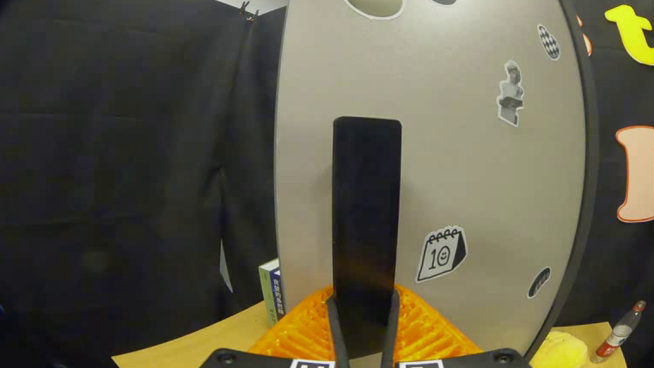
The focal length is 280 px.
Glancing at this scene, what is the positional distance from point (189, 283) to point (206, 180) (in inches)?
17.15

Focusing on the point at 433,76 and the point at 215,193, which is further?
the point at 215,193

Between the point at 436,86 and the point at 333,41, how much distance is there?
72mm

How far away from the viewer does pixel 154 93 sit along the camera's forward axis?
2.568ft

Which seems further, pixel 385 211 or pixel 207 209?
pixel 207 209

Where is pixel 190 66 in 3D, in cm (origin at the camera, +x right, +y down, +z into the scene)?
(-52.2, -47.7, 86.6)

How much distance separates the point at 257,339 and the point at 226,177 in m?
0.637

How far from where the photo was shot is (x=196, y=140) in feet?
3.012

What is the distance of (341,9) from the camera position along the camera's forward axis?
0.139m

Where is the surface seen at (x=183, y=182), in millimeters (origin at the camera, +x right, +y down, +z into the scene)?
(-501, 0, 890)

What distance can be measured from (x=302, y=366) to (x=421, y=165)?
0.138m

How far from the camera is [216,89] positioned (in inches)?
37.75

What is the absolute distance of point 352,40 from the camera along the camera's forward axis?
14.3cm

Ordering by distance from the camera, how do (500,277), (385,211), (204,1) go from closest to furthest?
1. (385,211)
2. (500,277)
3. (204,1)

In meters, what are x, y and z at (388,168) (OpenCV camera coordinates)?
(0.026, -0.007, 0.118)

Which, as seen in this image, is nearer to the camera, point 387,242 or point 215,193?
point 387,242

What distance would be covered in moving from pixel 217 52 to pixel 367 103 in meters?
1.056

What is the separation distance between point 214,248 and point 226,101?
2.033ft

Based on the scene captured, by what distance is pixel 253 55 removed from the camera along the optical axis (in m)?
0.944

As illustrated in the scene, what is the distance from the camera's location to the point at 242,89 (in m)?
0.952

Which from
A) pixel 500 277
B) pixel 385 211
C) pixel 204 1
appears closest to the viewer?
pixel 385 211

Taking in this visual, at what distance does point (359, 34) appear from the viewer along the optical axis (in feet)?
0.469

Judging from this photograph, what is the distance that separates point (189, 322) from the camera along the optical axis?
2.841ft
